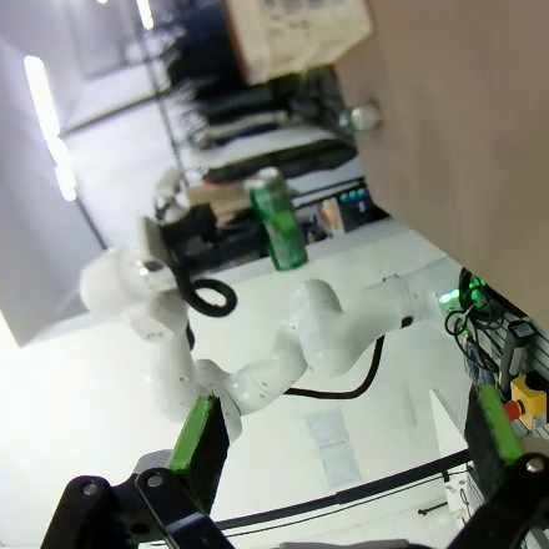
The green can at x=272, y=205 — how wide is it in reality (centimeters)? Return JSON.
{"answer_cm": 4.2}

